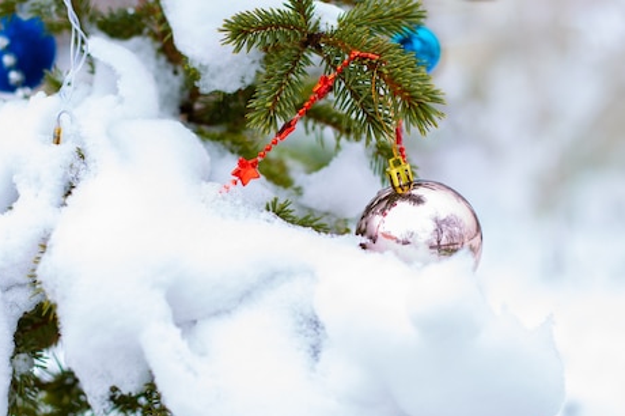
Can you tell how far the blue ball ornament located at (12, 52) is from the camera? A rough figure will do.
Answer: 688 mm
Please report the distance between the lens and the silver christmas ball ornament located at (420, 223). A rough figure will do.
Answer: 514 mm
